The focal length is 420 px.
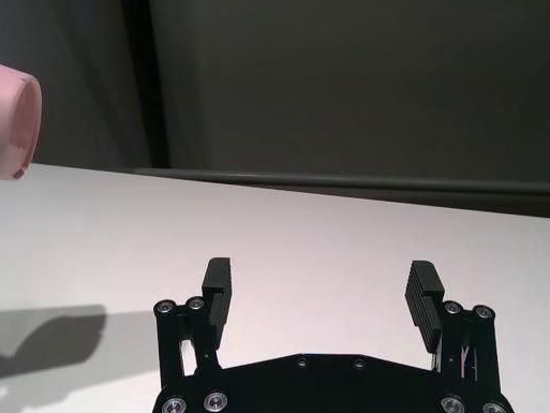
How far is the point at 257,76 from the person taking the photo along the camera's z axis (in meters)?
0.88

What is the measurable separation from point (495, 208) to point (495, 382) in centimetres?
89.3

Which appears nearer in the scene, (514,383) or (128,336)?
(514,383)

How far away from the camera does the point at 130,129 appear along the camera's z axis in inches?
36.86

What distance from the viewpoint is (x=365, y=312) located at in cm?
30.2

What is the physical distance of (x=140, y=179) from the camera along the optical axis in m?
0.50

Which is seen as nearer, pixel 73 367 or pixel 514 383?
pixel 514 383

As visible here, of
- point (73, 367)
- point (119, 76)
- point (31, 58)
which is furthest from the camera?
point (119, 76)

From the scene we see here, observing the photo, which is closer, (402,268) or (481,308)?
(481,308)

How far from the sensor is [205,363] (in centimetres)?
12.5

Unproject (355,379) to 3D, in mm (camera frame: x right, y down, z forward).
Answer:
(21, 45, 109)

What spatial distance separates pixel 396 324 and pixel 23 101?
0.845 ft

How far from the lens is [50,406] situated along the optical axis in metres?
0.24

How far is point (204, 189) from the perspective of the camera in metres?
0.48

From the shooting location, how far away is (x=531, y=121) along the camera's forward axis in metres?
0.85

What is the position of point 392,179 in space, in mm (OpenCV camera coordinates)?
(219, -49, 776)

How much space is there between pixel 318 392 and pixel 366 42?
820mm

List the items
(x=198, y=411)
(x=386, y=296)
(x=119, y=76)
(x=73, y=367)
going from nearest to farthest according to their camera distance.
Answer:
(x=198, y=411), (x=73, y=367), (x=386, y=296), (x=119, y=76)

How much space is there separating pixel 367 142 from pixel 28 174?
25.48 inches

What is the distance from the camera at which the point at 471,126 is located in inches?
34.35

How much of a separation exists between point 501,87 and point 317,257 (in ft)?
2.24

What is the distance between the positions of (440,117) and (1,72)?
2.728 ft

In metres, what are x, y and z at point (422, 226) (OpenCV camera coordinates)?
(0.142, 0.020, 0.400)
